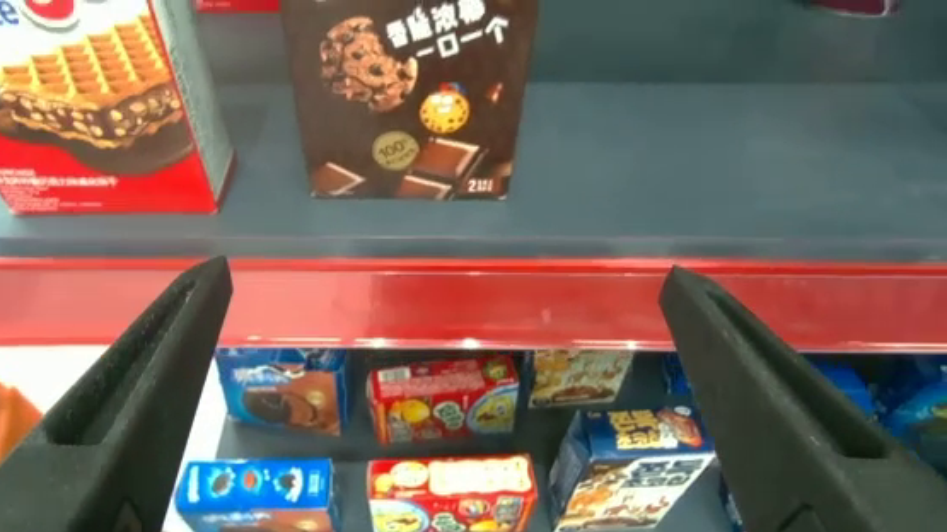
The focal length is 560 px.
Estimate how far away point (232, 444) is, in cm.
51.2
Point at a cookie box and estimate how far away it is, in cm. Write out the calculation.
Position in the image: (437, 497)
Edges: (369, 500), (536, 493)
Span in the image = √((536 − 369)² + (500 − 493)²) = 167 px
Actual span ≈ 12.6 cm
Distance from the camera = focal length × actual span / span in the image = 560 × 12.6 / 167 = 42.3 cm
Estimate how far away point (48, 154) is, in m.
0.196
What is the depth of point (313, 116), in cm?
19.4
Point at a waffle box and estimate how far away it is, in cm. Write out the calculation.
Position in the image: (406, 65)
Edges: (296, 99), (521, 99)
Span in the image = 521 − 296 = 225 px
Actual span ≈ 7.6 cm
Distance from the camera = focal length × actual span / span in the image = 560 × 7.6 / 225 = 18.9 cm
